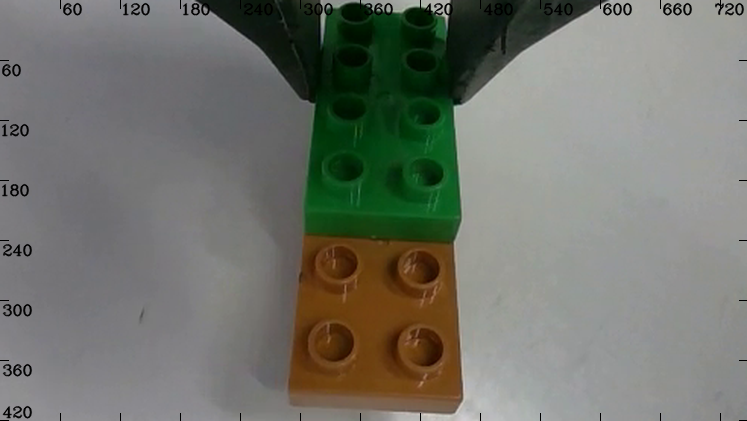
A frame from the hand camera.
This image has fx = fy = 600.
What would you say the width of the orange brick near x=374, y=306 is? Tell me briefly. 3.0 cm
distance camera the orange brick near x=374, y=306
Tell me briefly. 11.2 cm from the camera.
